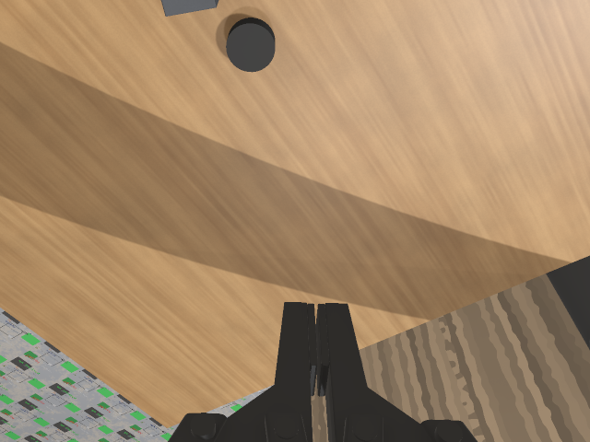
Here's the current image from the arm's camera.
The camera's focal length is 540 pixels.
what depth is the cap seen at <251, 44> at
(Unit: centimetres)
30.2cm.
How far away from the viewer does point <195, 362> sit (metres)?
0.485m.
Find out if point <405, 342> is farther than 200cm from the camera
No.
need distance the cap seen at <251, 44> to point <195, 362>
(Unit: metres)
0.298m.
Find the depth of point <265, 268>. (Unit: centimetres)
41.8cm.
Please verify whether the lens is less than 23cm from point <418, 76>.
No.
